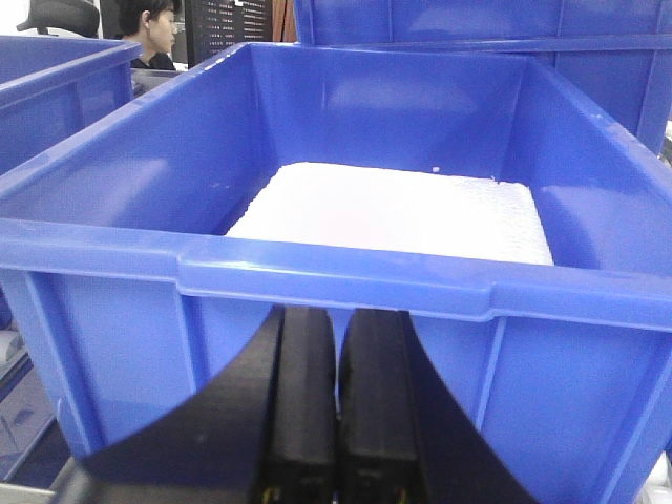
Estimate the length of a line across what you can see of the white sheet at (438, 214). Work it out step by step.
Physical size ≈ 25.5 cm
Edge pixels: (255, 198), (541, 223)
Apparent size = √((541 − 255)² + (223 − 198)²) = 287 px
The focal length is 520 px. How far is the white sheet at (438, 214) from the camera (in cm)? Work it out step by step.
Depth = focal length × physical size / apparent size = 520 × 25.5 / 287 = 46.2 cm
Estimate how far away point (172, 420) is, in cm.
7.3
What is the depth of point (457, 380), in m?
0.23
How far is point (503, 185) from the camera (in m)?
0.51
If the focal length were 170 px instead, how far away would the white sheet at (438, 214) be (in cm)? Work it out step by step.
Depth = focal length × physical size / apparent size = 170 × 25.5 / 287 = 15.1 cm
